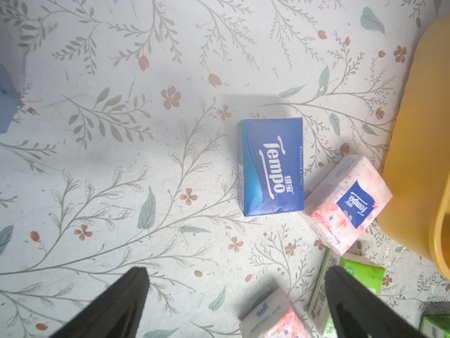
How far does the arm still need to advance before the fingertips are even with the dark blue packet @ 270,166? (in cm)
7.3 centimeters

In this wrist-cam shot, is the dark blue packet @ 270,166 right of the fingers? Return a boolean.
true

